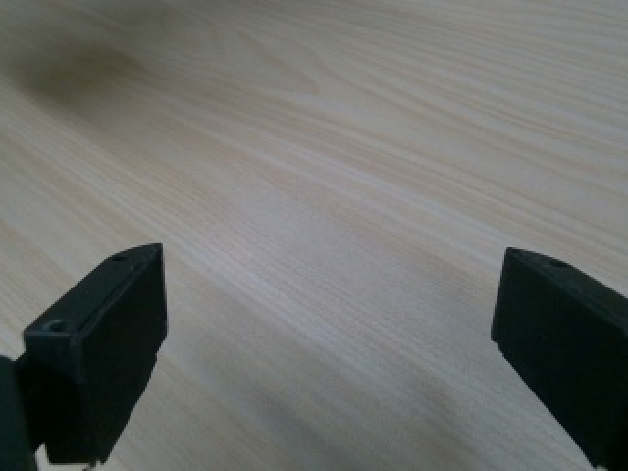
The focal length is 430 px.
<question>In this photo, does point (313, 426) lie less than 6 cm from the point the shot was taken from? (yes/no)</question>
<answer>No.</answer>
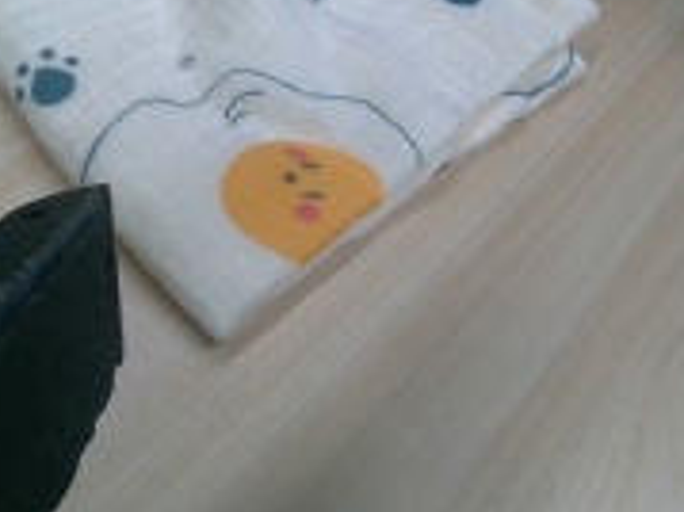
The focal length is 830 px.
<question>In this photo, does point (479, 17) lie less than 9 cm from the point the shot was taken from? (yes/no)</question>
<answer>No.</answer>
